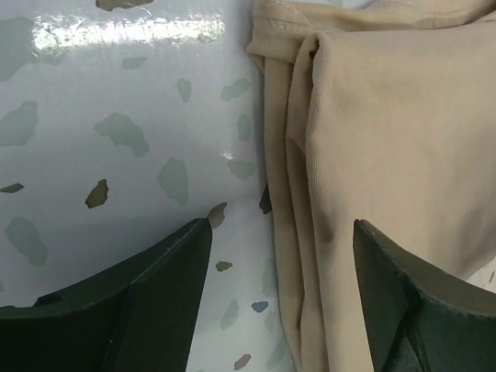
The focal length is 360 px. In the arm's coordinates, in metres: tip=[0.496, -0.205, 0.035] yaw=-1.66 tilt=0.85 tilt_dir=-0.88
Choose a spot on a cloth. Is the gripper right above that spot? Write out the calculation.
Cloth: at (395, 109)
Where the gripper would land: (249, 207)
Gap right in the picture: about 0.069 m
Gap up in the picture: about 0.042 m
Picture right, in the arm's axes = (cos(yaw), sin(yaw)) = (cos(-1.66), sin(-1.66)) = (-0.089, -0.996)
Picture up, in the arm's axes = (-sin(yaw), cos(yaw)) = (0.996, -0.089)
Move = gap right * picture right + gap up * picture up = 0.069 * (-0.089, -0.996) + 0.042 * (0.996, -0.089) = (0.036, -0.072) m
New position = tip + move = (0.496, -0.205) + (0.036, -0.072) = (0.532, -0.277) m
Distance to move = sqrt(0.036^2 + (-0.072)^2) = 0.080 m
Lined up (within 0.02 m)? 0.080 >= 0.02, so no
